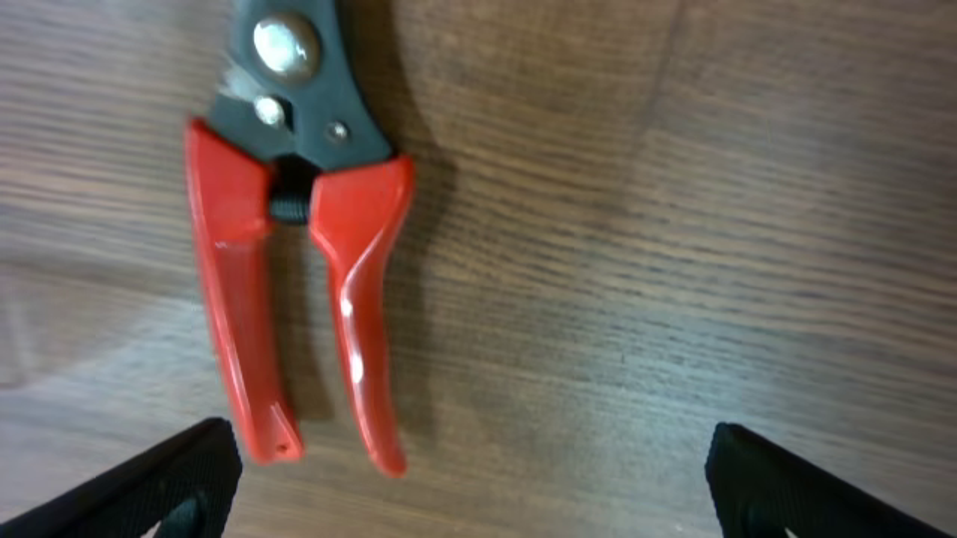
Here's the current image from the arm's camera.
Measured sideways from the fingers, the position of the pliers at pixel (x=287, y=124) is 41mm to the left.
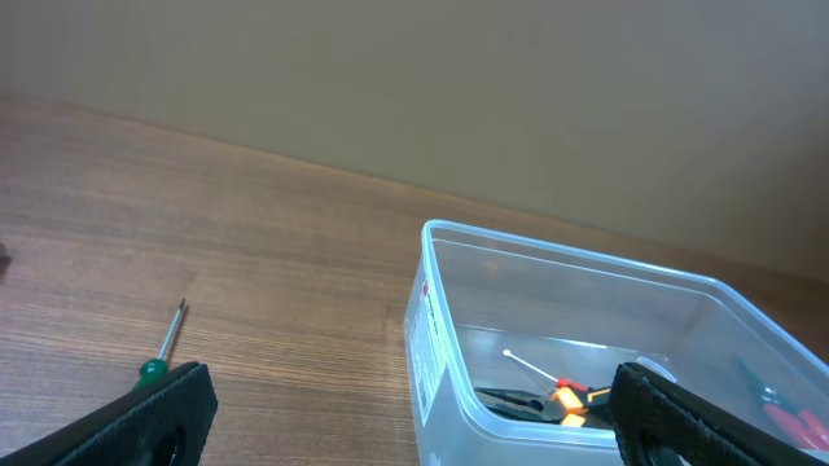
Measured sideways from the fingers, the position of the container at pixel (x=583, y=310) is 159mm to the right.
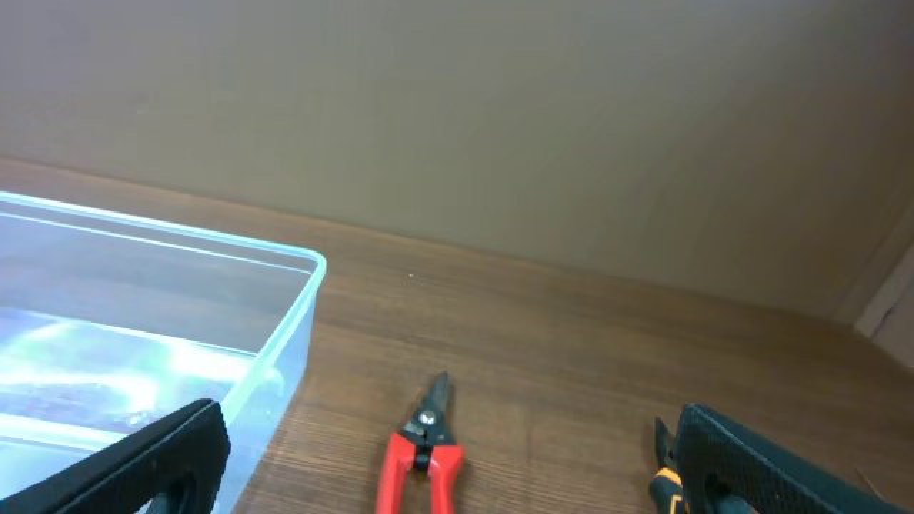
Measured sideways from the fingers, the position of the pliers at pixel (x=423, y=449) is 21mm to the left.
